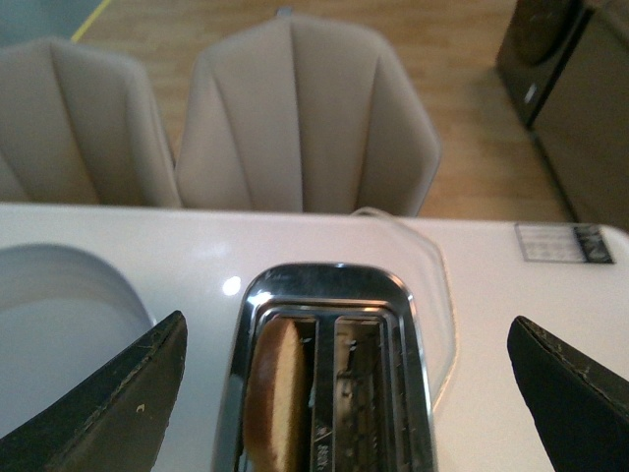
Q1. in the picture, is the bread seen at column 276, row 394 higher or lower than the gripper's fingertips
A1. The bread seen at column 276, row 394 is lower in the picture.

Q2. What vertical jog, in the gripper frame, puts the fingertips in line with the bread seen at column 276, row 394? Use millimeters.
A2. The gripper's vertical error to the bread seen at column 276, row 394, expressed in its own frame, is 147 mm down.

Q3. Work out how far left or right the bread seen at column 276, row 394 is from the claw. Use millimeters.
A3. 33 mm left, roughly.

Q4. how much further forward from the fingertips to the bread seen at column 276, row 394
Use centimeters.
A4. The bread seen at column 276, row 394: 9.5 cm.

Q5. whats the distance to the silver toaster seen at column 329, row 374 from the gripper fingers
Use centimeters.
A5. Approximately 21.5 cm.

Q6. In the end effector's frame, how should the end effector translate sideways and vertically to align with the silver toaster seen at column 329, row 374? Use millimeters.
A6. Move the gripper 3 mm right and 169 mm down.

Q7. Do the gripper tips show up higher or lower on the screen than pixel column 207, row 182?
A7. In the camera image, the gripper tips appear lower than pixel column 207, row 182.

